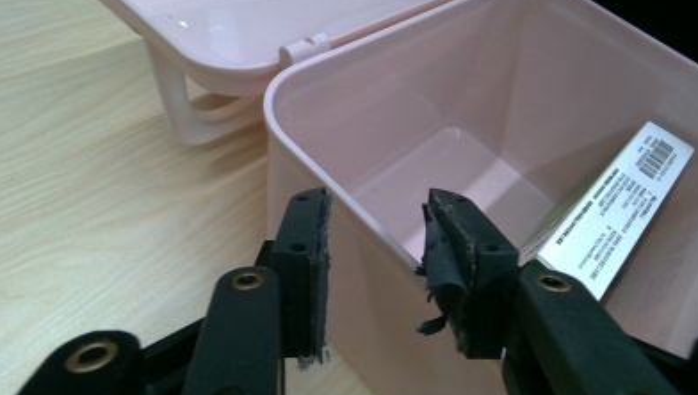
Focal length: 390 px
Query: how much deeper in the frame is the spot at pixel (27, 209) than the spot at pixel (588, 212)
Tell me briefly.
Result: Roughly 1.8 inches.
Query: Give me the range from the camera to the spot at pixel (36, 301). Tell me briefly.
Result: Somewhere near 7.7 inches.
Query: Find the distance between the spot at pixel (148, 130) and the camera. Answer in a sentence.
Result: It's roughly 10.6 inches from the lens.
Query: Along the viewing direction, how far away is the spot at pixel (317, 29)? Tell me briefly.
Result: Approximately 8.2 inches.
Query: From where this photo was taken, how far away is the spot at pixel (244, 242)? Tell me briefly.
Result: Looks like 9.3 inches.
